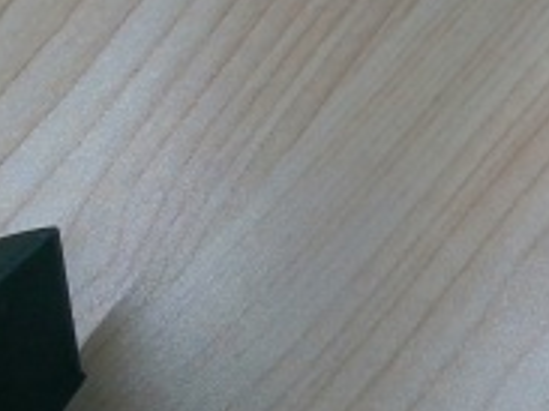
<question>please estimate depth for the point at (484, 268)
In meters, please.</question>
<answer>Close to 0.102 meters.</answer>
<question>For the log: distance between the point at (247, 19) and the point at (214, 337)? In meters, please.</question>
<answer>I'd say 0.063 meters.</answer>
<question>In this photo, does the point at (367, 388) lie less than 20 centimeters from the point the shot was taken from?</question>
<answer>Yep</answer>
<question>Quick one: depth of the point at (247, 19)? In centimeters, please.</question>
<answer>The point at (247, 19) sits about 12.9 centimeters away.</answer>
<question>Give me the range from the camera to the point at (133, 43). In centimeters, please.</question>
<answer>12.8 centimeters.</answer>
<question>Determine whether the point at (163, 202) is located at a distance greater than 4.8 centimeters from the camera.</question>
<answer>Yep</answer>
